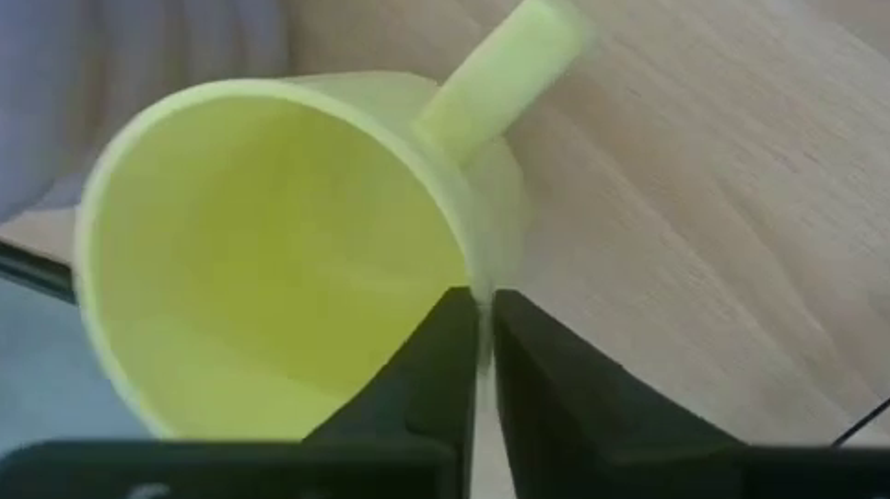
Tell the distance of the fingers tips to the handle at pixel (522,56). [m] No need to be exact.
The fingertips are 0.05 m from the handle at pixel (522,56).
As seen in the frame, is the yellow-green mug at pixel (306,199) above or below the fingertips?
The yellow-green mug at pixel (306,199) appears above the fingertips in the frame.
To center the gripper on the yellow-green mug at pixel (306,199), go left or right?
Confirmed: left.
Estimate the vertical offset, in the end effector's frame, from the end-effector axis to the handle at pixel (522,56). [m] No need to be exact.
The up/down offset of the handle at pixel (522,56) from the tool axis, in gripper coordinates, is 0.04 m up.
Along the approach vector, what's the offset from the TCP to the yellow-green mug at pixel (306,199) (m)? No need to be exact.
0.05 m along the approach axis.
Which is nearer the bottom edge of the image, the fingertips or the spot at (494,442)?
The spot at (494,442) is nearer the bottom of the image than the fingertips.
